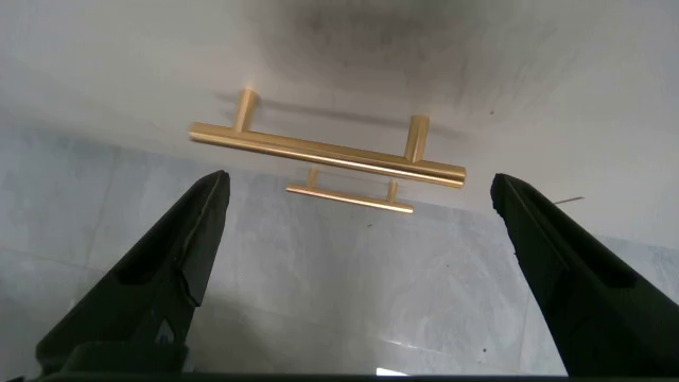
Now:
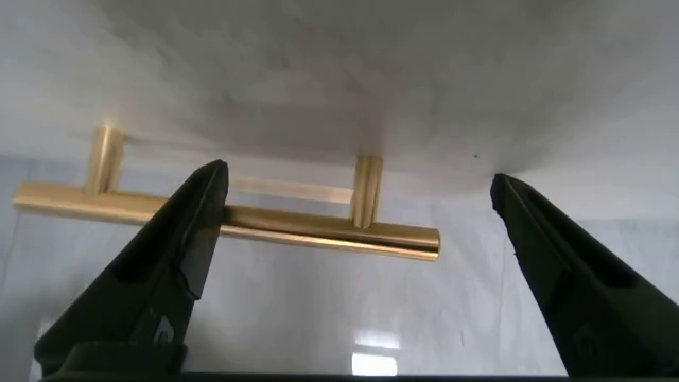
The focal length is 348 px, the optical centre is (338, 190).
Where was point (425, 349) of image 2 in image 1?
[449, 356]
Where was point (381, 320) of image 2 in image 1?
[408, 325]
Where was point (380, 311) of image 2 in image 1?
[408, 316]
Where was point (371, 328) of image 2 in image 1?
[398, 334]
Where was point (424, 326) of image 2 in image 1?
[449, 334]
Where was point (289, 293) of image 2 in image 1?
[326, 292]
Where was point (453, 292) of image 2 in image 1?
[478, 305]
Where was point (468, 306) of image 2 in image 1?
[492, 319]
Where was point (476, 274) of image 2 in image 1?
[502, 290]
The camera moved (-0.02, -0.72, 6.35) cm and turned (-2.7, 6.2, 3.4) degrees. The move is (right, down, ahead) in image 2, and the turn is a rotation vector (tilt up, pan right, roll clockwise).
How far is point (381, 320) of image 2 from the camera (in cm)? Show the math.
Match in image 1: (408, 325)
Lens distortion: small
With the camera's turn undone = (408, 325) rotated by (2.7, -6.2, -3.4) degrees = (376, 301)
Parallax in y = 301 - 320 = -19 px
Pixels from centre = 301 - 190 = 111 px
Depth = (focal length × move down - pixels from centre × move ahead) / parallax = (348 × (-0.72) - 111 × 6.35) / (-19) = (-250.56 - 704.85) / (-19) = -955.41 / (-19) = 50.3 cm
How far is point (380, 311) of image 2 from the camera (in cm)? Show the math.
Match in image 1: (408, 316)
Lens distortion: small
With the camera's turn undone = (408, 316) rotated by (2.7, -6.2, -3.4) degrees = (375, 293)
Parallax in y = 293 - 311 = -18 px
Pixels from centre = 293 - 190 = 103 px
Depth = (focal length × move down - pixels from centre × move ahead) / parallax = (348 × (-0.72) - 103 × 6.35) / (-18) = (-250.56 - 654.05) / (-18) = -904.61 / (-18) = 50.3 cm
